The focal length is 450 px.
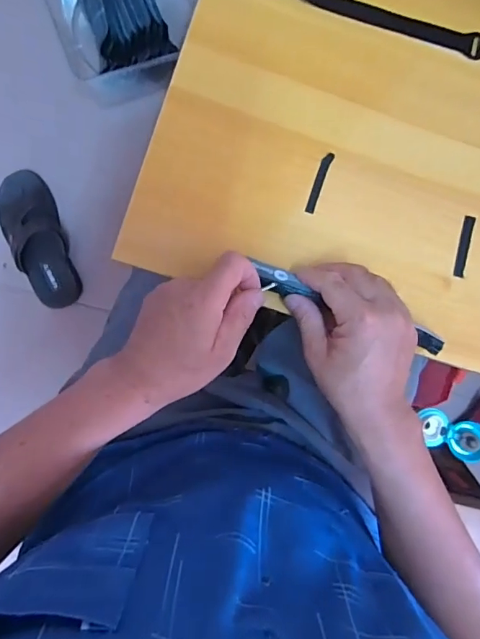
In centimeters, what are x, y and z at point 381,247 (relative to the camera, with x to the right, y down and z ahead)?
(13.5, -6.9, 42.7)

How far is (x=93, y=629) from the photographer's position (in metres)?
0.214

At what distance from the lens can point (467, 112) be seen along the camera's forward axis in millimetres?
487

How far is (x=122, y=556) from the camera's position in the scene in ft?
0.882

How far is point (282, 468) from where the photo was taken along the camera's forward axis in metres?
0.390

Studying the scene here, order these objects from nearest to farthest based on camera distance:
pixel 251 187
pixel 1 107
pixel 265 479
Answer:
pixel 265 479, pixel 251 187, pixel 1 107

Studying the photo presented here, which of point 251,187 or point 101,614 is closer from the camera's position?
point 101,614

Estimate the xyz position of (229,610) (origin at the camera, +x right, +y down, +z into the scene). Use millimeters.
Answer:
(-5, 152, 246)

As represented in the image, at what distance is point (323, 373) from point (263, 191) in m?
0.175

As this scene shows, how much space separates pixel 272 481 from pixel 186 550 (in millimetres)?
99

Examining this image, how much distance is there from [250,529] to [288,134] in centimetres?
32.9

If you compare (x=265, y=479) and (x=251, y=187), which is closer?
(x=265, y=479)

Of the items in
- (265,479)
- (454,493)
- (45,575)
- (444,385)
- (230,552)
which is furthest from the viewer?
(454,493)

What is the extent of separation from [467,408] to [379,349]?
0.748 meters

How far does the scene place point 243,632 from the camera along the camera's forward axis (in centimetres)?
23.6

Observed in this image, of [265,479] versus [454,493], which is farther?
[454,493]

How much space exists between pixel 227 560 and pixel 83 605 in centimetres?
8.5

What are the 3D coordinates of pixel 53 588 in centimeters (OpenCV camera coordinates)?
(-9.2, 13.3, 23.4)

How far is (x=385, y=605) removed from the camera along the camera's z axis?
0.289 m

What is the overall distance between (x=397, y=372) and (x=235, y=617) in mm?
198

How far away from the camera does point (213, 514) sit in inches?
12.41

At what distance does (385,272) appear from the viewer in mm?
423

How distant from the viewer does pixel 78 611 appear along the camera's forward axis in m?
0.221
